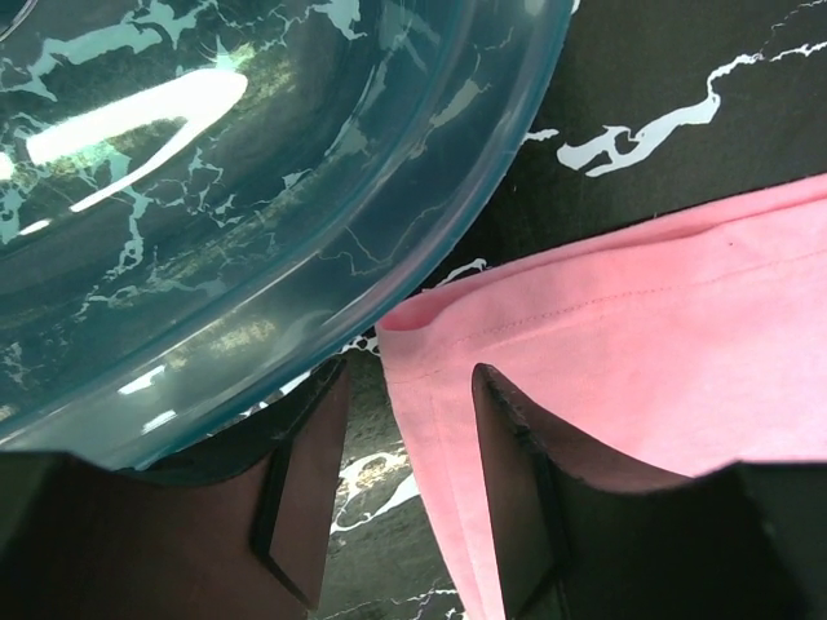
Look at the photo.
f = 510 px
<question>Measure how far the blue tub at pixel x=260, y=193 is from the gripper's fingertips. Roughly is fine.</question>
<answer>7 cm.</answer>
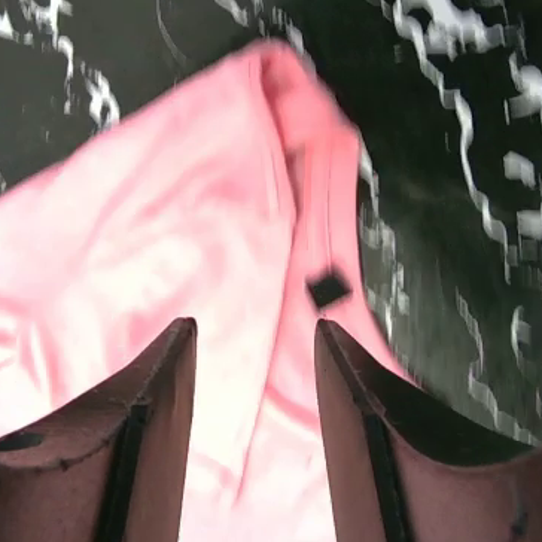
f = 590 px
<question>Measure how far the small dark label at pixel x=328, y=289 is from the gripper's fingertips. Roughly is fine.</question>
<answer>12 cm.</answer>
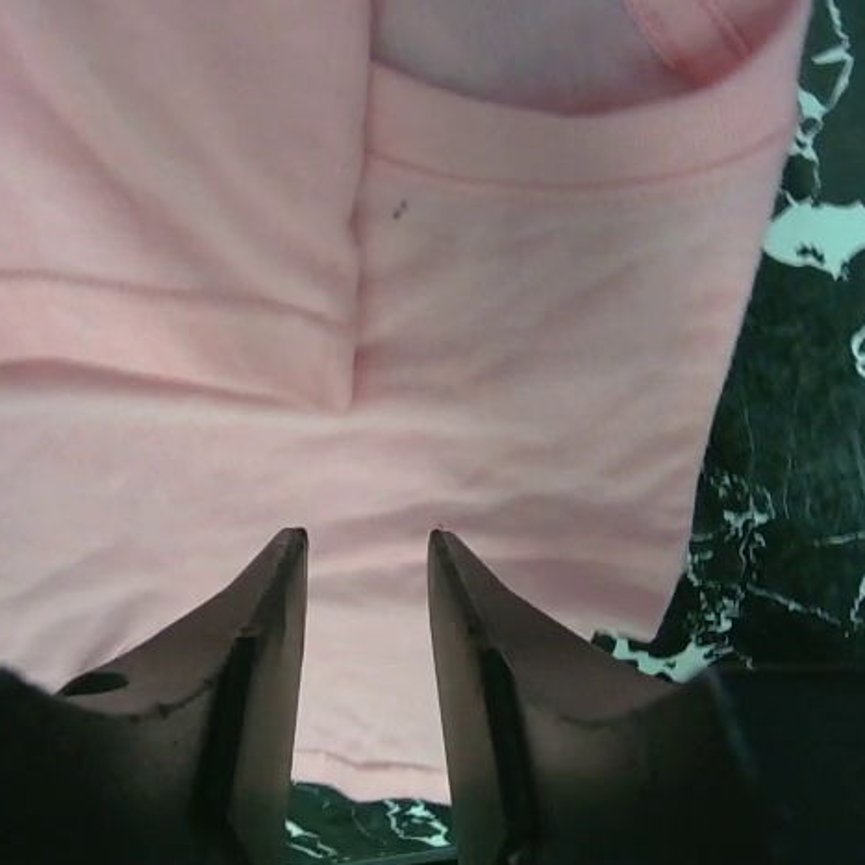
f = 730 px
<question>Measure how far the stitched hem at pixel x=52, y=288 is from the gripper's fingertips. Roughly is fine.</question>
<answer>10 cm.</answer>
